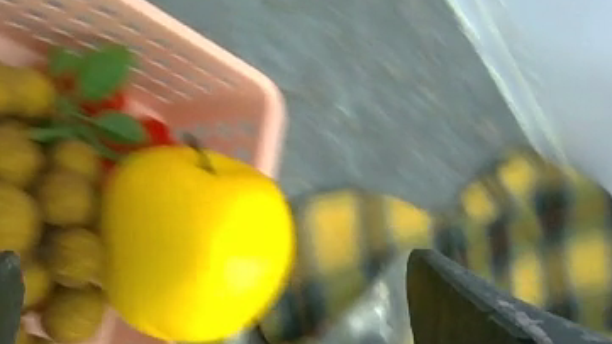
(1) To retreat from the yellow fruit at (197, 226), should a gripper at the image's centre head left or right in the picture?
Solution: Right.
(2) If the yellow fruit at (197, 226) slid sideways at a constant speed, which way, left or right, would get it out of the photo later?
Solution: Right.
